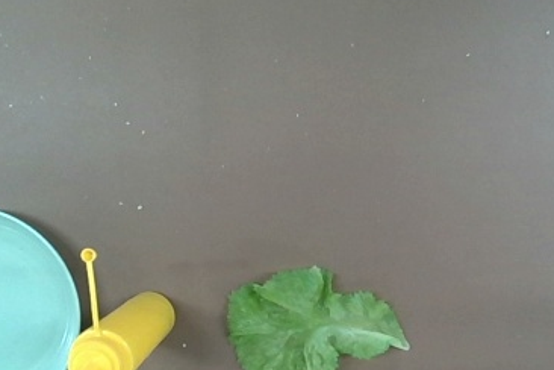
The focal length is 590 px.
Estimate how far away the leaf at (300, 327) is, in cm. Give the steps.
Actual span ≈ 14.3 cm
Edge pixels: (236, 354), (376, 296)
Span in the image = √((376 − 236)² + (354 − 296)²) = 152 px
Distance from the camera = focal length × actual span ÷ span in the image = 590 × 14.3 ÷ 152 = 55.5 cm
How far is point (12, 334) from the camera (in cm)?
55.8
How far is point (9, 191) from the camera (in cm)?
54.5
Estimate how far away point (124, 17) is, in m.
0.519
